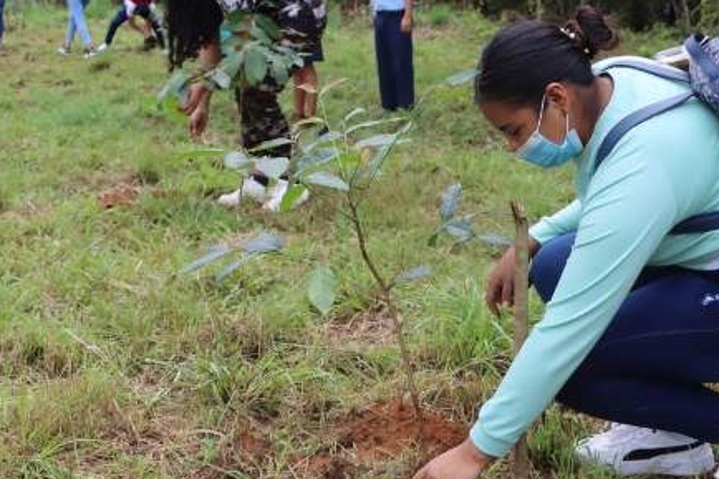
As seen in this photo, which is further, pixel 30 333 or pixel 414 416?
pixel 30 333

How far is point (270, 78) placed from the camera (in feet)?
13.1

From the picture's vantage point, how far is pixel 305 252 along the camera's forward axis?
349cm

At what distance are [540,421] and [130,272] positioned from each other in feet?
5.62

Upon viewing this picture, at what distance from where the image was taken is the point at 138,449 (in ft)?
7.28

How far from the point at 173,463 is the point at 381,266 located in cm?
135

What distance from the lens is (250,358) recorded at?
2677mm

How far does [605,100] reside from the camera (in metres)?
1.64

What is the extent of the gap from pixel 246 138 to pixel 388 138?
2.38 metres

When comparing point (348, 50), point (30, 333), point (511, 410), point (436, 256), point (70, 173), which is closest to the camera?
point (511, 410)

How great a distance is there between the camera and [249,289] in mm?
3129

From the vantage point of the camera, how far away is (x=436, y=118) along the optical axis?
606 centimetres

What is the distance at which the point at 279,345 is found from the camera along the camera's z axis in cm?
270

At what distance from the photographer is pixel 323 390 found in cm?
246

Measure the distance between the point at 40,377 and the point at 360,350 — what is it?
92cm

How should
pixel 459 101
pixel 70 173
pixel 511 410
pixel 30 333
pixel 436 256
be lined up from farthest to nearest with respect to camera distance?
pixel 459 101
pixel 70 173
pixel 436 256
pixel 30 333
pixel 511 410

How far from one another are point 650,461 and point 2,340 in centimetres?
189

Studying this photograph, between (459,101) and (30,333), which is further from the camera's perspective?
(459,101)

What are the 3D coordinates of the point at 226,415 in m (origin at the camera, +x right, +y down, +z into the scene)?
(-0.35, 0.47, 2.35)

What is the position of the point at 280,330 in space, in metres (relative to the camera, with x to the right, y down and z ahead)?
(-0.24, 0.29, 2.76)

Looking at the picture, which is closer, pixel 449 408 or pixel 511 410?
pixel 511 410

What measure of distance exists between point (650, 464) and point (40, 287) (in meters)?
2.17

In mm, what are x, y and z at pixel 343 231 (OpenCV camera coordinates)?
(-66, -35, 3766)
